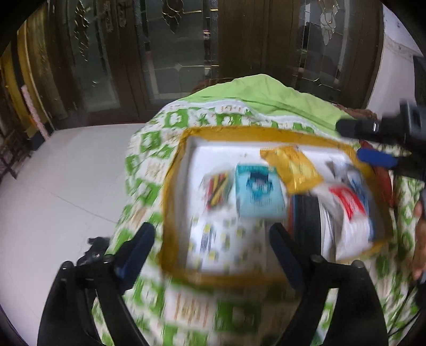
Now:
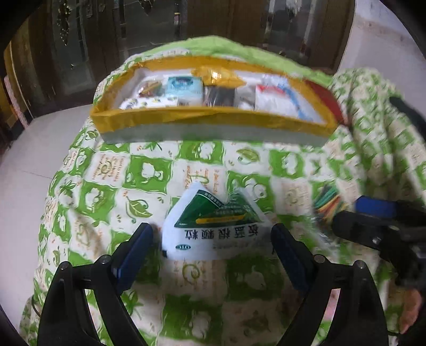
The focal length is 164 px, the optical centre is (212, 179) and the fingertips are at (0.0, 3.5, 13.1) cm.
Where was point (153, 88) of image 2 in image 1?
[222, 190]
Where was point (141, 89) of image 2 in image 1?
[206, 190]
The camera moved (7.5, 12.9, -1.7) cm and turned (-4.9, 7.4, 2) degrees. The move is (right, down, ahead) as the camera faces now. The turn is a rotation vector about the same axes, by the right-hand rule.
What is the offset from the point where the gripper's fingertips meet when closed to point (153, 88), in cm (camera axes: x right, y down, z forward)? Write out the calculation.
Same point in image 1: (222, 190)
Lens distortion: too large to triangulate
Depth by eye ~ 20.0 cm
Right of the camera ~ -8.6 cm
Down from the camera ~ -13.1 cm
Offset = (right, down, depth) - fingertips = (-8.6, -13.1, 20.0) - (0.0, 3.5, 13.1) = (-8.6, -16.6, 6.9) cm
Between the fingers? no
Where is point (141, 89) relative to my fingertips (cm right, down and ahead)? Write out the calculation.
Same point in image 1: (206, 190)
Lens distortion: too large to triangulate
Depth by eye ~ 19.6 cm
Right of the camera ~ -10.3 cm
Down from the camera ~ -13.0 cm
Offset = (right, down, depth) - fingertips = (-10.3, -13.0, 19.6) - (0.0, 3.5, 13.1) = (-10.3, -16.5, 6.5) cm
Between the fingers? no
